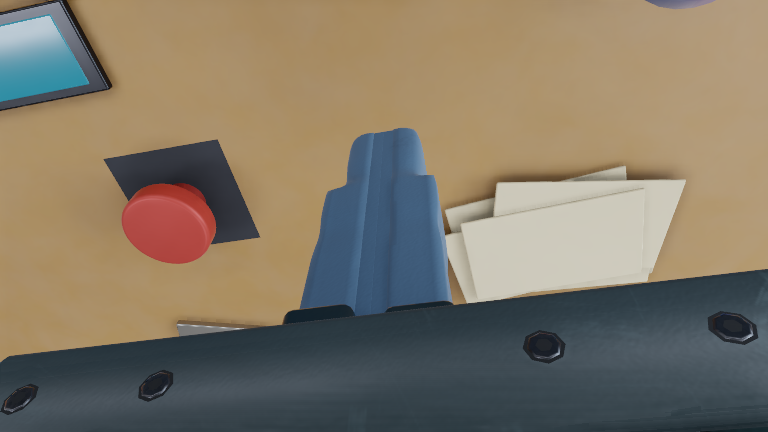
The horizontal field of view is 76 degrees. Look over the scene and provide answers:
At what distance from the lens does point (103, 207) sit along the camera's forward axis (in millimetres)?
472

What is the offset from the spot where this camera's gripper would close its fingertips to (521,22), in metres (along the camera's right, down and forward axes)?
(0.099, -0.125, 0.209)

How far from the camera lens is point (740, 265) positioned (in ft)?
1.60

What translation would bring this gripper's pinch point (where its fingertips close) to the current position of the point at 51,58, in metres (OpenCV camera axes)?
(-0.259, -0.104, 0.227)

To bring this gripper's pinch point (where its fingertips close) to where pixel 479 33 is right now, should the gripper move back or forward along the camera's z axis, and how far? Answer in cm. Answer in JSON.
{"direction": "forward", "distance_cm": 21.4}

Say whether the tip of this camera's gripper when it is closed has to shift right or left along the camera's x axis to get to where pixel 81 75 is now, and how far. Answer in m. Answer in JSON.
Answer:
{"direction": "left", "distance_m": 0.240}

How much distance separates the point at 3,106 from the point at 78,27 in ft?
0.34

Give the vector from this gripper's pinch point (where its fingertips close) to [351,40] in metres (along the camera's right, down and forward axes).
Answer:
(-0.027, -0.116, 0.220)

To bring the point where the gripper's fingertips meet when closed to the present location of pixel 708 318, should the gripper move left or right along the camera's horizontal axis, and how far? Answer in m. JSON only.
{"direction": "right", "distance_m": 0.036}

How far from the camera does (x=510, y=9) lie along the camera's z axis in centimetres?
35.5

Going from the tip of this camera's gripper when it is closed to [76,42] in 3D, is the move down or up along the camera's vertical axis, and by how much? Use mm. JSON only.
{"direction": "up", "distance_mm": 114}

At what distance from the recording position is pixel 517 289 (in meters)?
0.49

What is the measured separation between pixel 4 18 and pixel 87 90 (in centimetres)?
7.0

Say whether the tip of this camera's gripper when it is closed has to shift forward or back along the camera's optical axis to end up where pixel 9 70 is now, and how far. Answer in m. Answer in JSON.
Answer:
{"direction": "forward", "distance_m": 0.234}

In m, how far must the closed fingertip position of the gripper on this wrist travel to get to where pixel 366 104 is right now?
0.26

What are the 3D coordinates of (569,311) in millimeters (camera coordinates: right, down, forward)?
(23, 12, 62)

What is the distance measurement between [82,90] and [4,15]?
2.69 inches

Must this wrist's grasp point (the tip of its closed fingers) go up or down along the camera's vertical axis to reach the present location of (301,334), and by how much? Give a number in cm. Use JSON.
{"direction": "down", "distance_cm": 3.4}

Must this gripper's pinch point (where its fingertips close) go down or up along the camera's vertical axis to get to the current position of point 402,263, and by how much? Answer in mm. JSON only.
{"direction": "down", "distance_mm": 27}

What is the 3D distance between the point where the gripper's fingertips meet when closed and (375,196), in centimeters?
3.7
